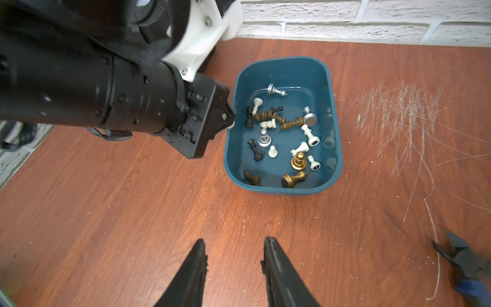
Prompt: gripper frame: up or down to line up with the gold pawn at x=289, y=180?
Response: down

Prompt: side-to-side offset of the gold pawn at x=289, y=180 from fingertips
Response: right: 78 millimetres

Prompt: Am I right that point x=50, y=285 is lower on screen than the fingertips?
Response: yes

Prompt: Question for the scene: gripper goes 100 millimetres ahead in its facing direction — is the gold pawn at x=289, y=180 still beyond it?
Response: yes

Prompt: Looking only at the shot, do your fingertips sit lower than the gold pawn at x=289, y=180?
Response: yes

